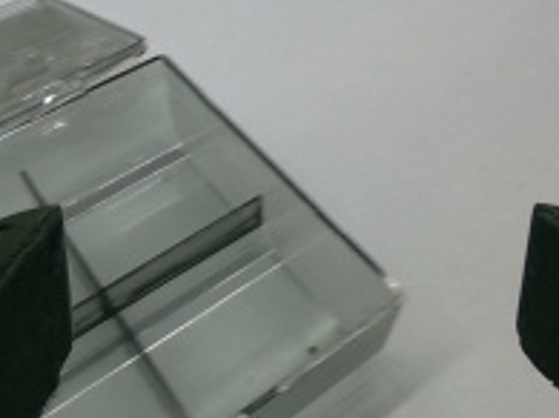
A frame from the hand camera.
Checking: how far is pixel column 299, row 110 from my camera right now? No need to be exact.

Depth: 27 centimeters.

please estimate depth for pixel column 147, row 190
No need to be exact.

It's roughly 24 centimeters from the lens.

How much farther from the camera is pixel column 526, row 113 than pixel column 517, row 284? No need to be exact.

The gap is 5 centimeters.

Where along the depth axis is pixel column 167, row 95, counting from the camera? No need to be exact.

Depth: 23 centimeters.

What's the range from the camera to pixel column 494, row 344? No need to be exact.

About 21 centimeters.

